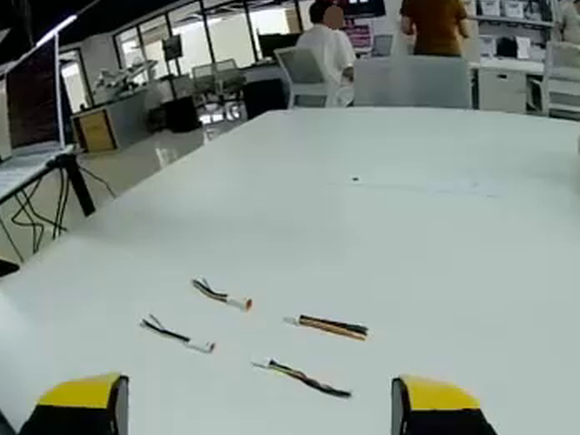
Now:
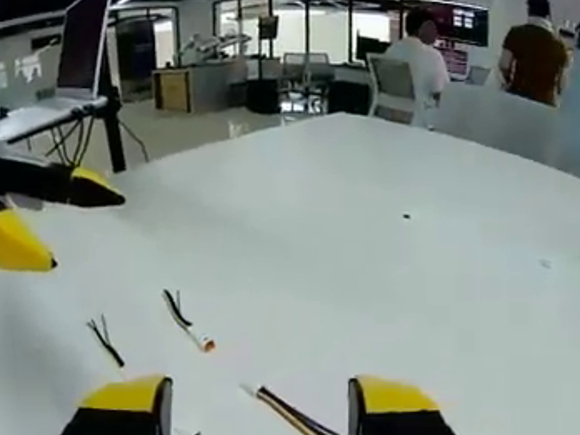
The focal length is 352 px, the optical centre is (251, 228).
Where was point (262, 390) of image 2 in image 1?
[302, 317]
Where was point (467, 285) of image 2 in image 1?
[418, 213]
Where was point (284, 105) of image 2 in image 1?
[203, 119]
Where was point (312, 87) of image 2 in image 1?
[226, 94]
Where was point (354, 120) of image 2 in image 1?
[283, 115]
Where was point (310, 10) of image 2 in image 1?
[208, 20]
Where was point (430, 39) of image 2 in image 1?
[337, 22]
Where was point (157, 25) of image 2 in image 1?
[64, 71]
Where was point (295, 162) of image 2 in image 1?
[247, 162]
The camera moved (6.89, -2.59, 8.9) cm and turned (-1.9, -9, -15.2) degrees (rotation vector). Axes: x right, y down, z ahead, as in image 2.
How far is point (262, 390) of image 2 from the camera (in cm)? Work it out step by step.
Match in image 1: (302, 317)
Lens distortion: too large to triangulate
Depth by eye ~ 24.3 cm
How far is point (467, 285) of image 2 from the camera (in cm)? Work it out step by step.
Match in image 1: (418, 213)
Lens distortion: too large to triangulate
Depth by eye ~ 33.2 cm
